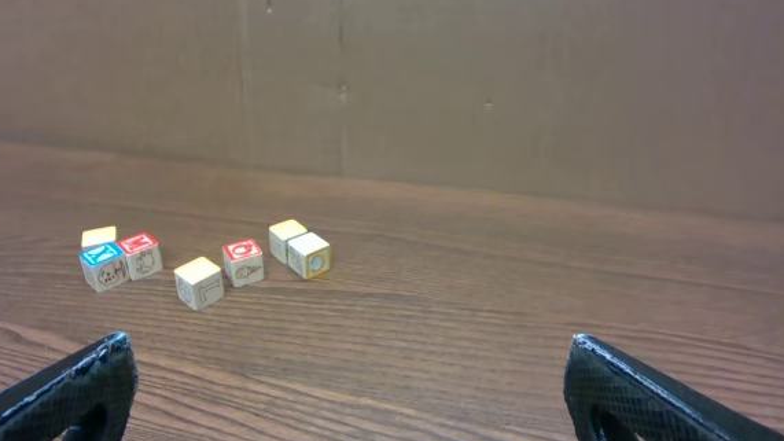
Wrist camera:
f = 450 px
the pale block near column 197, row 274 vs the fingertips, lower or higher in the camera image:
higher
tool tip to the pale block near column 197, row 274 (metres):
0.320
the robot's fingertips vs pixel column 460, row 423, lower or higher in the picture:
higher
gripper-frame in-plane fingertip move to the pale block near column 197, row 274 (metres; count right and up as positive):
-0.132, -0.152
